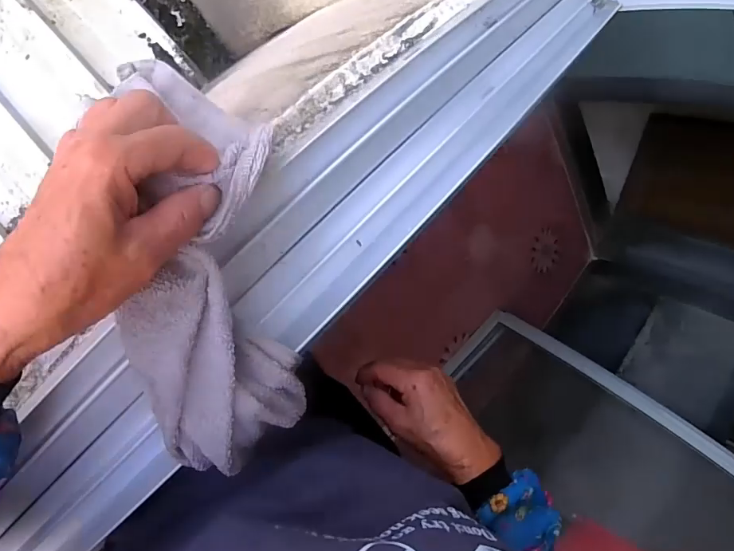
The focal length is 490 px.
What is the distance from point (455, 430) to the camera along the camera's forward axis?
0.401 metres

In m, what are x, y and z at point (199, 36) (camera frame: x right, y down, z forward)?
(-0.434, -0.677, 1.201)

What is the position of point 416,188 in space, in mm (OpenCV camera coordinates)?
(37, -63, 354)

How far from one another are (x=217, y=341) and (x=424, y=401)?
0.710ft

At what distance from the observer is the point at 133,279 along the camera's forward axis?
189 millimetres

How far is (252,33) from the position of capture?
1020 mm

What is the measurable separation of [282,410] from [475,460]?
195 mm

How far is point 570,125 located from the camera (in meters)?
1.684

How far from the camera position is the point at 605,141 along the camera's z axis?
5.620 ft

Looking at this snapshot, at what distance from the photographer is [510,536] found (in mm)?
358

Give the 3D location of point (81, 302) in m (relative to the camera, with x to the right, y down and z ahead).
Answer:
(-0.112, 0.009, 0.172)

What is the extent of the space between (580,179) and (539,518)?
1.702 metres

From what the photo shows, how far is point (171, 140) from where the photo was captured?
0.204 m

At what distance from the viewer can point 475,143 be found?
375 mm

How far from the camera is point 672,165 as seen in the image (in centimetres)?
158.4

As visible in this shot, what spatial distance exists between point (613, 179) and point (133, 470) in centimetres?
203.3

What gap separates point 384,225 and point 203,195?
0.488 feet
